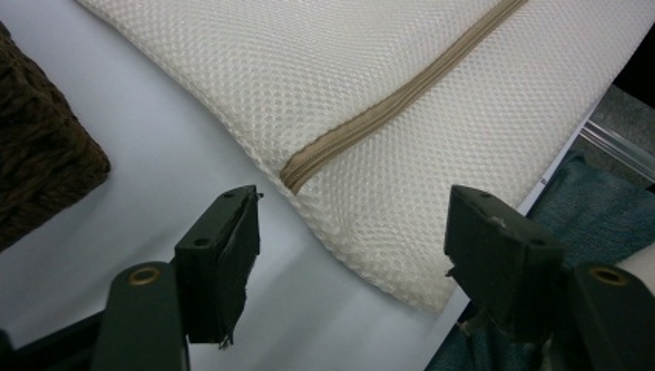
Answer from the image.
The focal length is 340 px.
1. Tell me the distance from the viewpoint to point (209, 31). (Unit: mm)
It's about 165mm away.
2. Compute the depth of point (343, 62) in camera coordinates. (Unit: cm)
Maybe 17.4cm.
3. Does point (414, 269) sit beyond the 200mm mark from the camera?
No
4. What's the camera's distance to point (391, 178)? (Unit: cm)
I'd say 15.2cm.
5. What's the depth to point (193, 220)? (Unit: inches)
I'd estimate 5.3in.
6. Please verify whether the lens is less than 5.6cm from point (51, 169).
No
